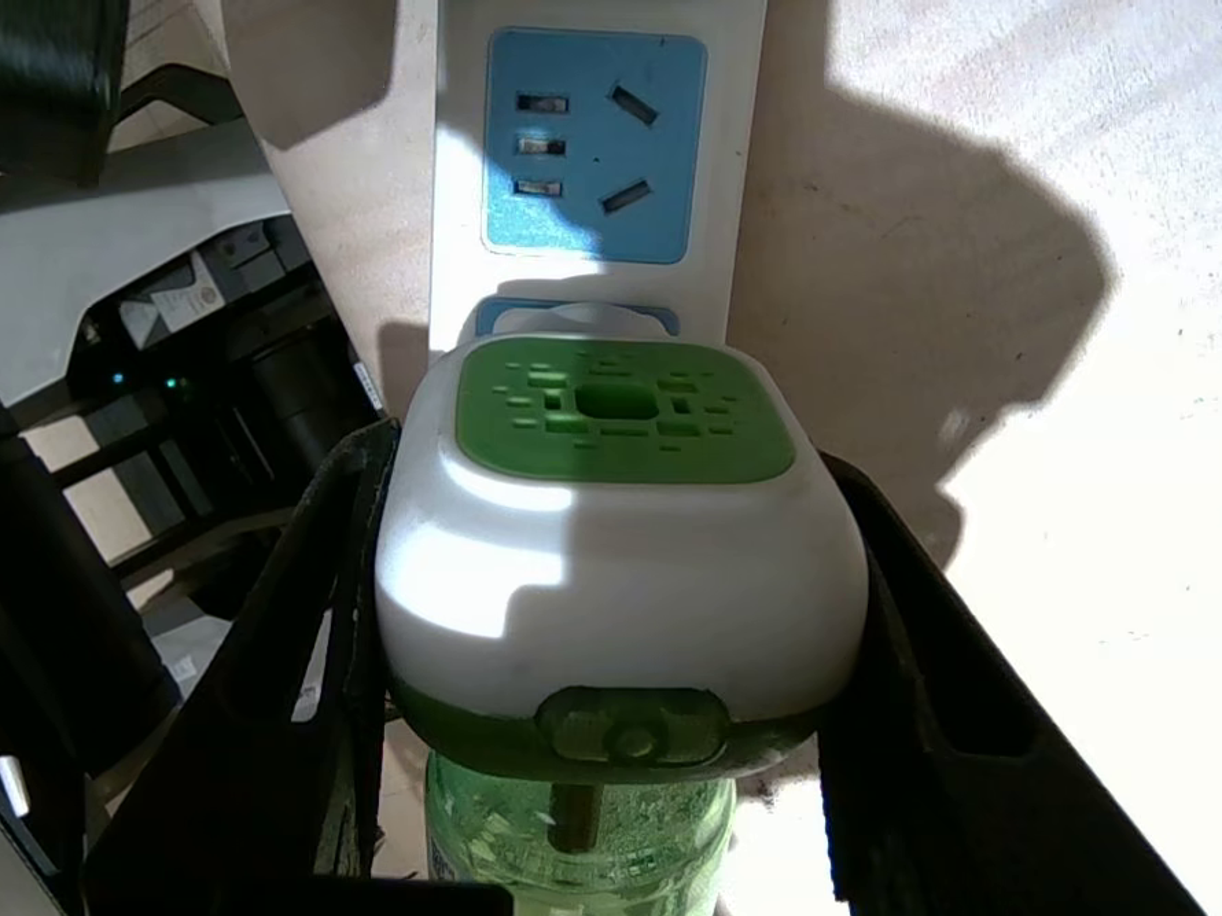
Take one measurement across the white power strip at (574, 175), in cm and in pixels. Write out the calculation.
Physical span ≈ 5.4 cm
Endpoints: (433, 172), (742, 180)
Apparent span = √((742 − 433)² + (180 − 172)²) = 309 px
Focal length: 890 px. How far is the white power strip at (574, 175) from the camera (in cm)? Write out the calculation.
Depth = focal length × physical span / apparent span = 890 × 5.4 / 309 = 15.6 cm
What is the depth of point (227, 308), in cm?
74.2
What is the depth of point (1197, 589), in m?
0.181
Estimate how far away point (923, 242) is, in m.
0.172
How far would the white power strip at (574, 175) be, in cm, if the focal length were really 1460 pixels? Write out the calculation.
Depth = focal length × physical span / apparent span = 1460 × 5.4 / 309 = 25.5 cm
